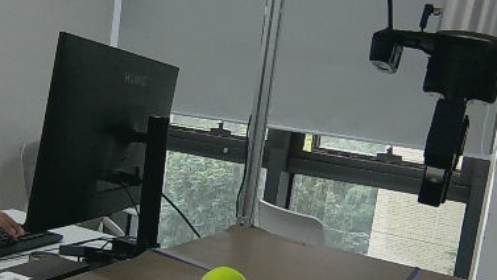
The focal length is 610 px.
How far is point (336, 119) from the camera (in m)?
2.505
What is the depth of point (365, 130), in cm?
246.6
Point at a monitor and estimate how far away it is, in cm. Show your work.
Location: (108, 103)
Opposite edges: (93, 218), (123, 50)
Size in the image = √((123 − 93)² + (218 − 50)²) = 171 px
Real size ≈ 31.3 cm
Depth = focal length × real size / size in the image = 610 × 31.3 / 171 = 111.7 cm
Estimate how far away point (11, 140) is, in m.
2.384
